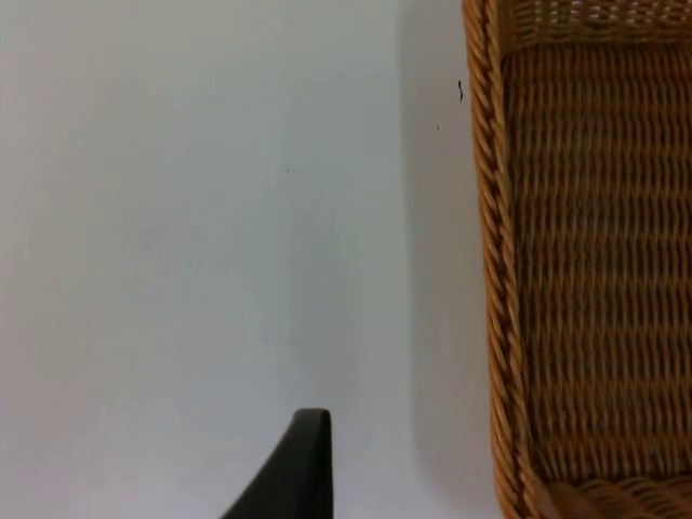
<question>i need the depth for the point at (x=77, y=442)
A) 19.0cm
B) 32.6cm</question>
<answer>B</answer>
<question>Is it more than 90cm from the camera to the point at (x=575, y=37)?
A) Yes
B) No</question>
<answer>B</answer>
<question>What's the distance to the point at (x=287, y=96) from the camera position?
A) 37.8cm
B) 66.3cm</question>
<answer>A</answer>
<question>Give me the range from the camera to the point at (x=42, y=381).
A) 66.2cm
B) 33.2cm
C) 16.6cm
D) 8.3cm</question>
<answer>B</answer>
